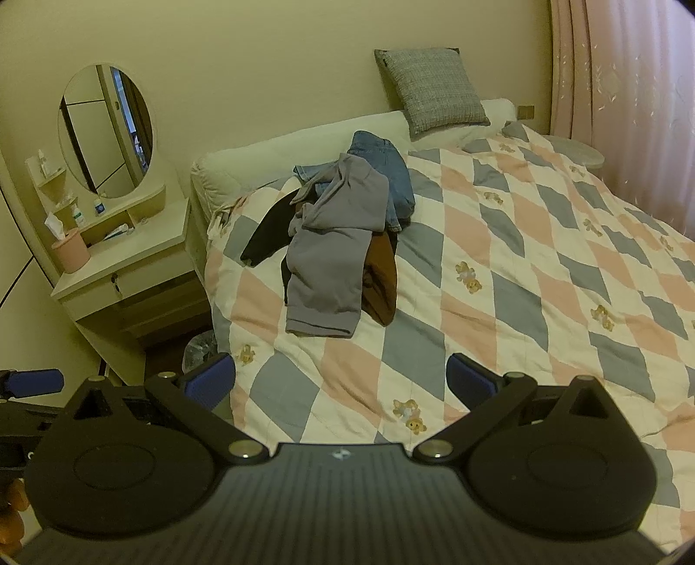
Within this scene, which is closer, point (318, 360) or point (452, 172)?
point (318, 360)

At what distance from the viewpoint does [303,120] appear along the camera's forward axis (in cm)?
116.2

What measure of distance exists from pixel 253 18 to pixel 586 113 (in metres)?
1.81

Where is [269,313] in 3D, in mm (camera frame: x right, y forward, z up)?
(-159, 692, -75)

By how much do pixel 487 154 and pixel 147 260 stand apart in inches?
48.77

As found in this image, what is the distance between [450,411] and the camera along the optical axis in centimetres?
48.4

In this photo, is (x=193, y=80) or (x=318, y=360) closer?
(x=318, y=360)

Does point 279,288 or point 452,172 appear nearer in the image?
point 279,288

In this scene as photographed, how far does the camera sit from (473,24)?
1.13 m

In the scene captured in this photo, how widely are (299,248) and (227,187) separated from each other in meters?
0.49

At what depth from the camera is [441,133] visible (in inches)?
46.39

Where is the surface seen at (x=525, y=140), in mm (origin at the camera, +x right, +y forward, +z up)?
(759, 1091, 571)

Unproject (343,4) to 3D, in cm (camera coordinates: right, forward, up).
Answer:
(0.7, 94.3, 109.2)

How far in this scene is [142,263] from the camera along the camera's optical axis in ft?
2.96

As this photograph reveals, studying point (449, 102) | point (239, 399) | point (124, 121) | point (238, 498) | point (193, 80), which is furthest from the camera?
point (124, 121)

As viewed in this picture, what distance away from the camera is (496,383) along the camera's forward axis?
0.278 ft

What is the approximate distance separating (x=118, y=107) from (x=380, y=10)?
104.99 inches

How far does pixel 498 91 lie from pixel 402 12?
2.312 ft

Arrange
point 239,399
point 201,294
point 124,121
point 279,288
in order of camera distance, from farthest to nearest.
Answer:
1. point 124,121
2. point 201,294
3. point 279,288
4. point 239,399

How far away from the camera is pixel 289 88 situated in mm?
1076

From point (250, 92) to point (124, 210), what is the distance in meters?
0.66

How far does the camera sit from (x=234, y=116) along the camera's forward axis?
41.54 inches

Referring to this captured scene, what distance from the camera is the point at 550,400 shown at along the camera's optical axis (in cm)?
6.8
